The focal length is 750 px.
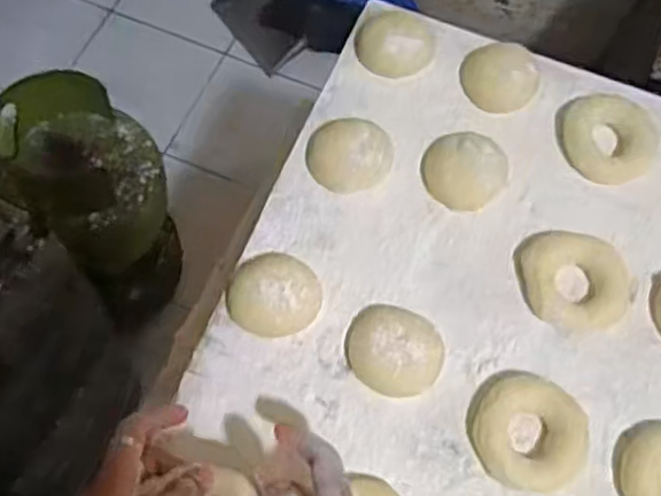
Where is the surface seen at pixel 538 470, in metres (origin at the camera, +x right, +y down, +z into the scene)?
(0.137, 0.146, 0.489)

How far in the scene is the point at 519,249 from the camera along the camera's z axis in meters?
0.56

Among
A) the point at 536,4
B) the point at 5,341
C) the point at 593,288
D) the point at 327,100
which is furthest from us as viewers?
the point at 536,4

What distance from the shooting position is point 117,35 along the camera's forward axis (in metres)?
1.77

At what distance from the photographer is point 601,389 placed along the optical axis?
0.52 meters

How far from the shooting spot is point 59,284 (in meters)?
0.92

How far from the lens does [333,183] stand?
0.57 m

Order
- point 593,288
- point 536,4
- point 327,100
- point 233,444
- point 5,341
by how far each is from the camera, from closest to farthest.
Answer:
1. point 233,444
2. point 593,288
3. point 327,100
4. point 5,341
5. point 536,4

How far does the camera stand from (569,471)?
0.49 m

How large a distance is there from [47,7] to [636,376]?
1.63 m

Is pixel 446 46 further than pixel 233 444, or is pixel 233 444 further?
pixel 446 46

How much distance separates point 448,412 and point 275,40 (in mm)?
1407

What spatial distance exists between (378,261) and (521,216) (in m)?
0.12

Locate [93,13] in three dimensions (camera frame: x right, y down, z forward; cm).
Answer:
(-55.8, -55.0, 176.1)

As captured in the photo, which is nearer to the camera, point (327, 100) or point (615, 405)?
point (615, 405)

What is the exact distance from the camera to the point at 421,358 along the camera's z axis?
1.659ft

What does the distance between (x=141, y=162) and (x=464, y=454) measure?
0.71 meters

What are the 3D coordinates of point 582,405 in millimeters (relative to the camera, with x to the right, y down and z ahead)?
(173, 109, 515)

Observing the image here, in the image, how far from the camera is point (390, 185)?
577 millimetres

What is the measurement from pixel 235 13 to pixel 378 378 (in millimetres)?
1476

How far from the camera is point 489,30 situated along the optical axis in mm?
1663

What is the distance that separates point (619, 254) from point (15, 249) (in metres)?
0.64
